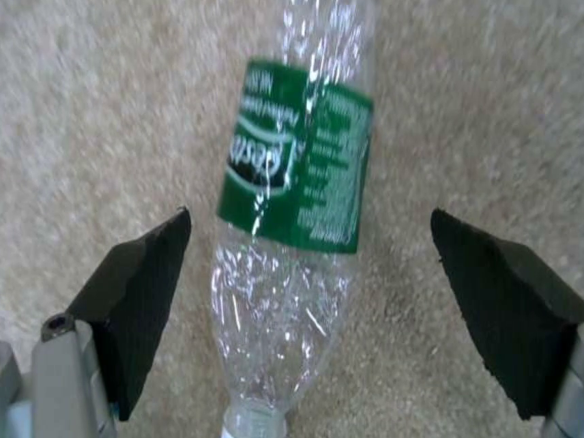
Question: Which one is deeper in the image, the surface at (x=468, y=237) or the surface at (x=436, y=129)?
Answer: the surface at (x=436, y=129)

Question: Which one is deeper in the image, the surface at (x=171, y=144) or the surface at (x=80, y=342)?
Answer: the surface at (x=171, y=144)

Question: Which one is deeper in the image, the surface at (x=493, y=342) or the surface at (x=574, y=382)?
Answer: the surface at (x=493, y=342)

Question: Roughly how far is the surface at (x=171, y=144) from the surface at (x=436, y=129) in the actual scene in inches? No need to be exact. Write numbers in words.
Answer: seven inches

